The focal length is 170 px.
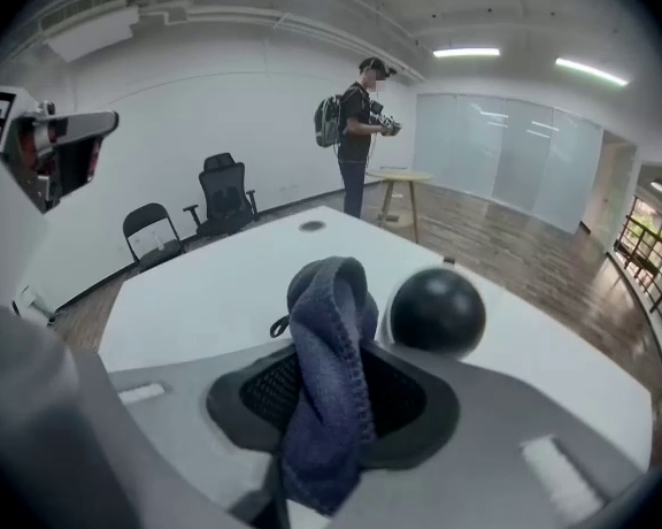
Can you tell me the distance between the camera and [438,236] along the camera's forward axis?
168.1 centimetres

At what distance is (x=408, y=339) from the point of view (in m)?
0.090

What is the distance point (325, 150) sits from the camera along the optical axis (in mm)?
2522

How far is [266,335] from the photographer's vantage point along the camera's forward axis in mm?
184

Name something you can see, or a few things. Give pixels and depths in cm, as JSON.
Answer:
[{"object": "cloth", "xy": [330, 368], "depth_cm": 7.4}]

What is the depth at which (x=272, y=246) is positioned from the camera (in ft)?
1.107

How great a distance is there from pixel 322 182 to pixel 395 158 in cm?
186.4

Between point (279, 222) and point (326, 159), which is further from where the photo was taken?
point (326, 159)

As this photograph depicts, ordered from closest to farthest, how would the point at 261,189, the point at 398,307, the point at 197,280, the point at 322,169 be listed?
the point at 398,307 < the point at 197,280 < the point at 261,189 < the point at 322,169

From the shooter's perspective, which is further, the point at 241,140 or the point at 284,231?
the point at 241,140

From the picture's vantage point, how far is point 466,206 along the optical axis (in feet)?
7.801

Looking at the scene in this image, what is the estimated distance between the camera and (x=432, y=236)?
1691 mm

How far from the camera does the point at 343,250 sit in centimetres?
31.0

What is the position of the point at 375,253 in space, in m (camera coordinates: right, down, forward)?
(0.077, -0.019, 0.295)

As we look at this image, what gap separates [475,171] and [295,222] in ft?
13.451

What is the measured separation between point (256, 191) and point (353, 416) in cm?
270.5

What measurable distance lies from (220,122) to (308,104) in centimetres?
129.2

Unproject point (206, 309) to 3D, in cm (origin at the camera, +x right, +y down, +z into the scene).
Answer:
(-17.8, 6.6, 21.6)
